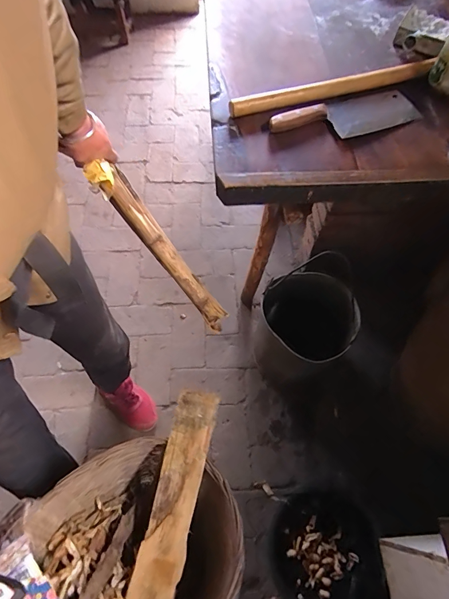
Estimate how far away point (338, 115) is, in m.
0.693
